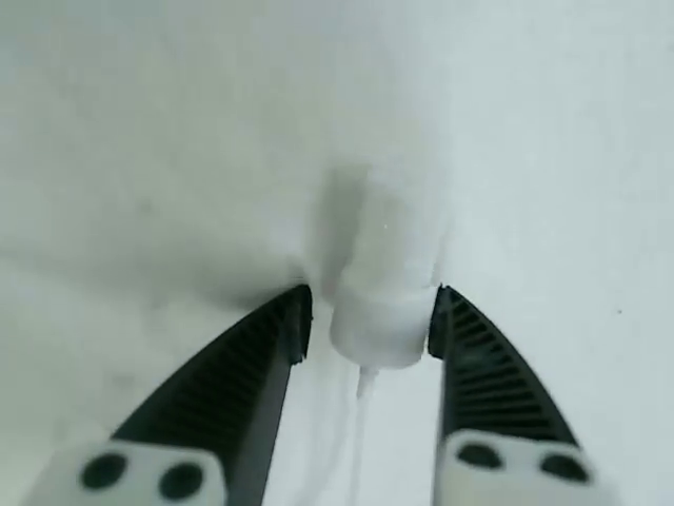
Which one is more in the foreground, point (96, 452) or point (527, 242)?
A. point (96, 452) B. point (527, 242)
A
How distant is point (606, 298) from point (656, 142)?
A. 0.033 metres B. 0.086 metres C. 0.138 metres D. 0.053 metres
D
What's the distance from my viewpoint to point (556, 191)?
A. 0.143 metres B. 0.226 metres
A
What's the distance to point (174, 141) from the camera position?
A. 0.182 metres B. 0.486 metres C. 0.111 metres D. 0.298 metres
C
